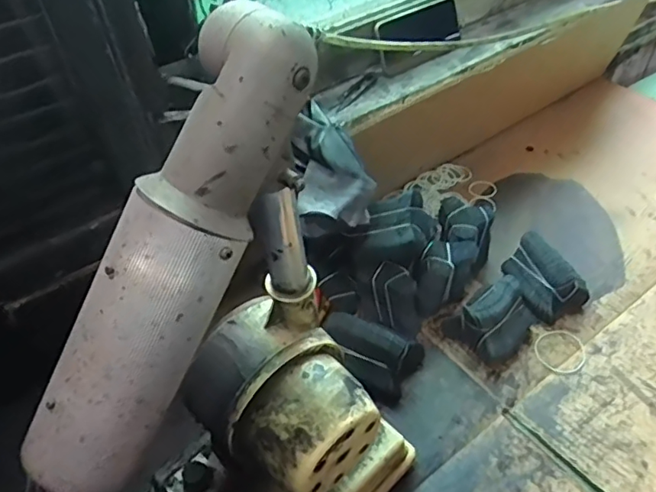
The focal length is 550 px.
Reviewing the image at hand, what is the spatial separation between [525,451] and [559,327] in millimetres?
169

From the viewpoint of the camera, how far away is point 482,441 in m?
0.58

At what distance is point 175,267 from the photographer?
27.0 cm

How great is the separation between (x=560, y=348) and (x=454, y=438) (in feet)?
0.57

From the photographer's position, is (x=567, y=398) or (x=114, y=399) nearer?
(x=114, y=399)

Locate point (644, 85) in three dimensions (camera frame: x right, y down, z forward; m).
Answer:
(0.576, -0.291, 0.998)

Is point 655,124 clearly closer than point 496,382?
No

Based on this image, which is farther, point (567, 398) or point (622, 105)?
point (622, 105)

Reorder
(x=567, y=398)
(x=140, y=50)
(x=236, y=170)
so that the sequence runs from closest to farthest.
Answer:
(x=236, y=170)
(x=140, y=50)
(x=567, y=398)

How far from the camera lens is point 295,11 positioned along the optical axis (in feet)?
2.46

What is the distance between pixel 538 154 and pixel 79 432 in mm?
832

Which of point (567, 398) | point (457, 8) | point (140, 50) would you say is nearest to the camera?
point (140, 50)

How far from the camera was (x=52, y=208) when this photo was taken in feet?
1.83

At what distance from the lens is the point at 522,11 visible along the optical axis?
944 millimetres

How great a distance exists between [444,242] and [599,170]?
1.228 ft

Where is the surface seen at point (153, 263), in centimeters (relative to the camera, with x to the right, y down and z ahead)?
(-8.4, 0.8, 26.9)

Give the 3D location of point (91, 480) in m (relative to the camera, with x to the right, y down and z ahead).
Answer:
(-0.124, 0.123, 0.294)

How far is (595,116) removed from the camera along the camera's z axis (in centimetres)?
90.3

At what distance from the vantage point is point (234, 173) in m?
0.27

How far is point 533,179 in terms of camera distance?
2.770 ft

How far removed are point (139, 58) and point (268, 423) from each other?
14.19 inches

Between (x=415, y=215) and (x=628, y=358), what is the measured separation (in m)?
0.30

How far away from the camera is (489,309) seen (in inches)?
24.84
